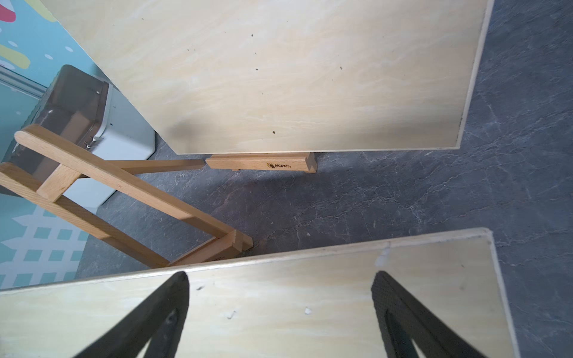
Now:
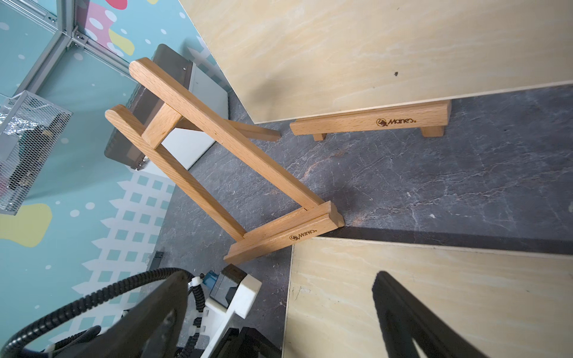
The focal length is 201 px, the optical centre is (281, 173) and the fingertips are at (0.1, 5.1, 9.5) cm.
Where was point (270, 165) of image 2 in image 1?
[178, 206]
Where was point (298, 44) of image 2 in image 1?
[199, 101]
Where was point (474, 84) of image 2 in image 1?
[319, 145]
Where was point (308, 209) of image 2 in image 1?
[219, 237]
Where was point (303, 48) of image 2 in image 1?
[204, 105]
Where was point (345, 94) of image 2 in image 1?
[244, 141]
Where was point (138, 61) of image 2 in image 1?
[25, 131]
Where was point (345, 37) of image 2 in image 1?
[233, 103]
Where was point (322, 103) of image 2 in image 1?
[229, 144]
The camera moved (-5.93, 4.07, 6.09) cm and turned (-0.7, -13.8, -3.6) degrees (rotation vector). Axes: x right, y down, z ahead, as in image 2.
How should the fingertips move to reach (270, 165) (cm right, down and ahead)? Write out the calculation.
Match in image 1: (178, 206)
Lens distortion: small
Corrected for the turn = (178, 206) rotated by (0.7, 13.8, 3.6) degrees = (232, 196)
Disparity in x = 232 - 270 = -38 px
Pixels from centre = 232 - 281 = -49 px
Depth = (focal length · move right - pixels from centre · move ahead) / disparity = (201 · (-5.93) - (-49) · 6.09) / (-38) = (-1191.93 - (-298.41)) / (-38) = -893.52 / (-38) = 23.5 cm
Right of the camera = (x - centre x) · depth / focal length = (270 - 281) · 23.5 / 201 = -1.3 cm
Down from the camera = (y - centre y) · depth / focal length = (165 - 173) · 23.5 / 201 = -0.9 cm
From the fingertips = (right, down, depth) - fingertips = (-1.3, -0.9, 23.5) - (0.1, 5.1, 9.5) = (-1.4, -6.0, 14.0) cm
Between the fingers? no
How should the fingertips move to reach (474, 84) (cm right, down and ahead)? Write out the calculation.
Match in image 1: (319, 145)
Lens distortion: small
Corrected for the turn = (319, 145) rotated by (0.7, 13.8, 3.6) degrees = (375, 144)
Disparity in x = 375 - 474 = -99 px
Pixels from centre = 375 - 281 = 94 px
Depth = (focal length · move right - pixels from centre · move ahead) / disparity = (201 · (-5.93) - 94 · 6.09) / (-99) = (-1191.93 - 572.46) / (-99) = -1764.39 / (-99) = 17.8 cm
Right of the camera ≈ 17.2 cm
Down from the camera ≈ -7.4 cm
From the fingertips = (right, down, depth) - fingertips = (17.2, -7.4, 17.8) - (0.1, 5.1, 9.5) = (17.1, -12.5, 8.3) cm
Between the fingers? no
